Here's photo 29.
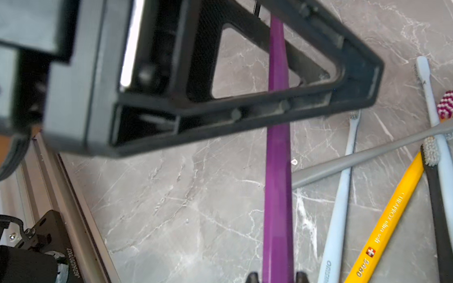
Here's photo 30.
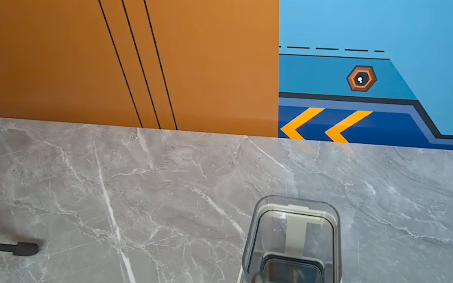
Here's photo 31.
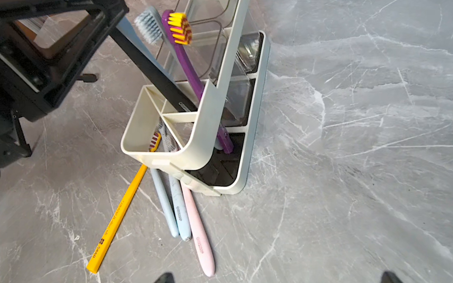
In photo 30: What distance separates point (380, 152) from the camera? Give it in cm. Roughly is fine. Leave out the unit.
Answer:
43
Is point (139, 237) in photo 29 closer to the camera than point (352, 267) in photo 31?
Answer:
no
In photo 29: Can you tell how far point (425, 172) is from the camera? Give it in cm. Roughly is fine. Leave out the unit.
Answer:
20
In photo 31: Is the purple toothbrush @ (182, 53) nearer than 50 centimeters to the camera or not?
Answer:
yes
